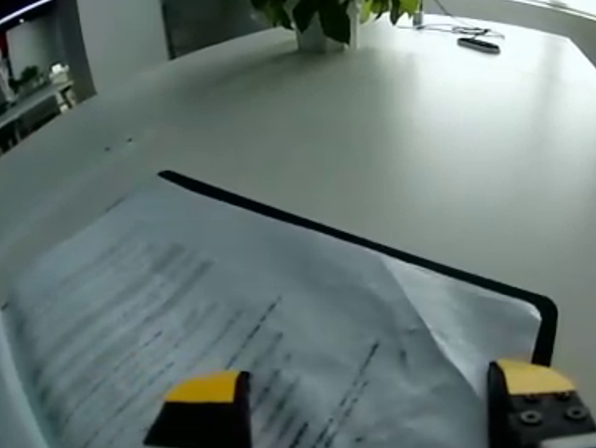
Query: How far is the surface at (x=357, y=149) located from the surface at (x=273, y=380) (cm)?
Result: 20.5 centimetres
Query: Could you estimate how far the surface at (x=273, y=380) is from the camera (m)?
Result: 0.122 metres
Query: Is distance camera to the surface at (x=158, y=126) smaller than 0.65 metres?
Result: Yes
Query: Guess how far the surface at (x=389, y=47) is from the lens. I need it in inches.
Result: 25.0 inches
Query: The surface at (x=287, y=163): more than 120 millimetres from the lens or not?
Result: Yes
